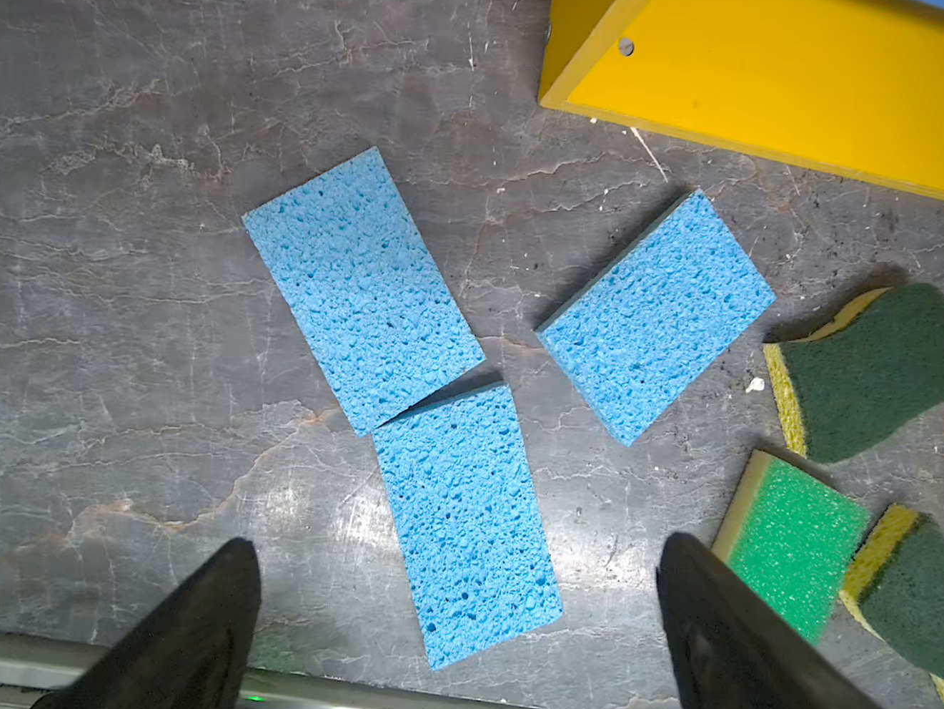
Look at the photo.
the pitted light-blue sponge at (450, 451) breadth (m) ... 0.074
